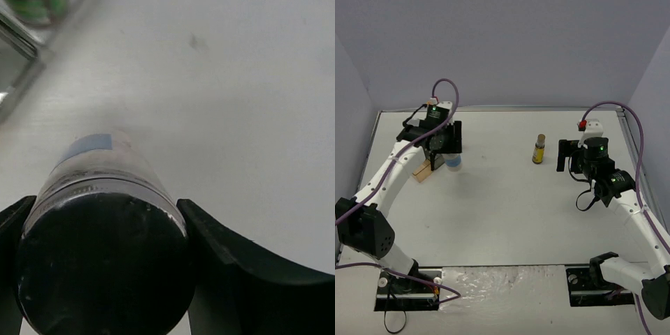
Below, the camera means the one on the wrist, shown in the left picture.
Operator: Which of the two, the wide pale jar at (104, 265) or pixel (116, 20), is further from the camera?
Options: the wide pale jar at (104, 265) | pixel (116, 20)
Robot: pixel (116, 20)
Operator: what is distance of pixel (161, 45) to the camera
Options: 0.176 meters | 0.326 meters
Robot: 0.326 meters
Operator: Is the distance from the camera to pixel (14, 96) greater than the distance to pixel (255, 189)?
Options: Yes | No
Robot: No
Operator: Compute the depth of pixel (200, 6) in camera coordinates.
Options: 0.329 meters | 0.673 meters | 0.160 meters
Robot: 0.329 meters
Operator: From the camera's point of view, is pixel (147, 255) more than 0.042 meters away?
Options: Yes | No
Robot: Yes
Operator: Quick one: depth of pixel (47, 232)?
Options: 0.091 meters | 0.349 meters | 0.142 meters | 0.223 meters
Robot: 0.091 meters
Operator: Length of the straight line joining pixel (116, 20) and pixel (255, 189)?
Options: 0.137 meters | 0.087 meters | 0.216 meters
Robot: 0.216 meters
